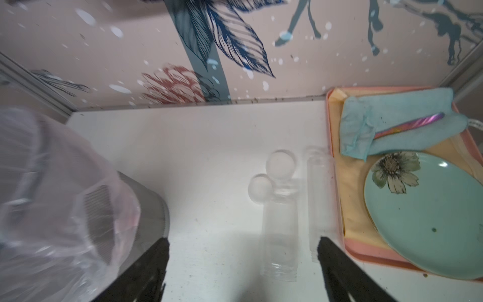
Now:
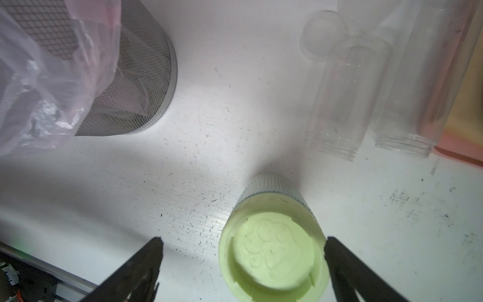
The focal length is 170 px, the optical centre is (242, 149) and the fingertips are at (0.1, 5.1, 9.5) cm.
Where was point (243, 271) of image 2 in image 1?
out of view
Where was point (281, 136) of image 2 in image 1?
[247, 265]
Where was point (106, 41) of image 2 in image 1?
[128, 236]
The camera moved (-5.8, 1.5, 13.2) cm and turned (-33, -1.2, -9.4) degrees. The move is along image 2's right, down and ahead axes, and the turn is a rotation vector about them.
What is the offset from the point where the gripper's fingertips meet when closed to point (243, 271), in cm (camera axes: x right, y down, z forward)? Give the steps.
Match in image 1: out of view, so can't triangulate
Depth ~ 12.9 cm
Right of the camera ~ 0.1 cm
Down from the camera ~ 8.7 cm
From the fingertips = (right, down, depth) - fingertips = (0.1, 8.7, 12.9) - (0.1, 5.1, 9.5) = (0.0, 3.6, 3.4) cm
Would closing now pinch that exact spot? no
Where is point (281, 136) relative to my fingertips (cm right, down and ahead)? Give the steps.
Match in image 1: (247, 265)
Lens distortion: small
Without the rotation = (247, 265) rotated by (33, 1.2, 9.4) degrees = (241, 153)
Disparity in x = 241 - 281 = -40 px
Pixels from centre = 241 - 242 = -1 px
Depth = (focal length * move right - pixels from centre * move ahead) / disparity = (170 * (-5.8) - (-1) * 13.2) / (-40) = (-986 - (-13.2)) / (-40) = -972.8 / (-40) = 24.3 cm
Right of the camera ~ 5.6 cm
Down from the camera ~ -1.7 cm
From the fingertips = (right, down, depth) - fingertips = (5.6, -1.7, 24.3) - (0.1, 5.1, 9.5) = (5.5, -6.8, 14.8) cm
Would closing now pinch that exact spot? no
